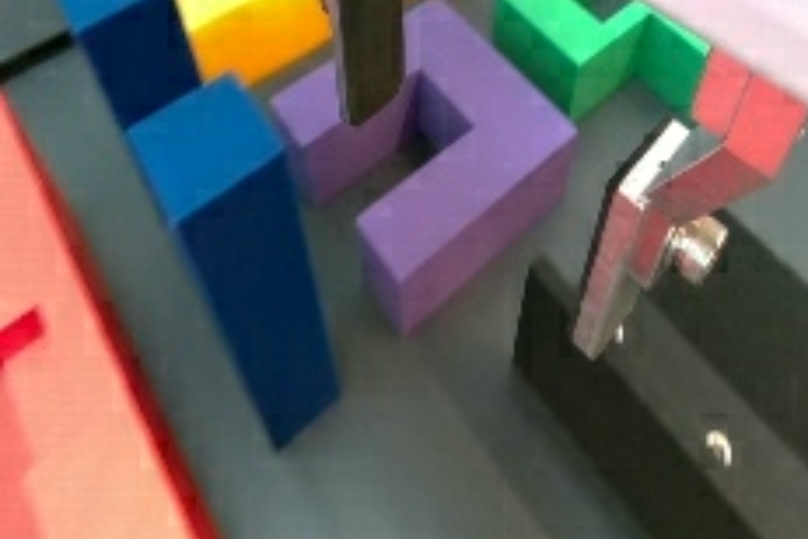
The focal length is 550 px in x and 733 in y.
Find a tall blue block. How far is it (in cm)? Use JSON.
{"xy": [215, 169], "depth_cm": 13.3}
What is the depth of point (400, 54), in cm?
17.9
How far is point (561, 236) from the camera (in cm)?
25.6
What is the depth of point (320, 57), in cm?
31.0
